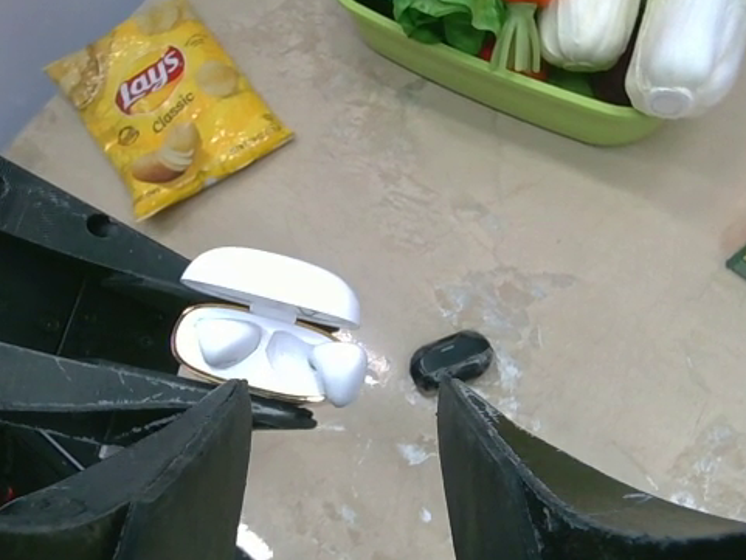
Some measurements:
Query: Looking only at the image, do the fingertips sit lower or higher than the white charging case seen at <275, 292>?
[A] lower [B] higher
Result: A
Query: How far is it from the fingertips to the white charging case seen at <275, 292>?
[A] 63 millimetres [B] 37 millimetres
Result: B
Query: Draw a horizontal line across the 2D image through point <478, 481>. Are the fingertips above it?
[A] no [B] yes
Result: B
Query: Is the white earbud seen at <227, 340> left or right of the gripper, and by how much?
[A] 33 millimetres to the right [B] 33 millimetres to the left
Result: B
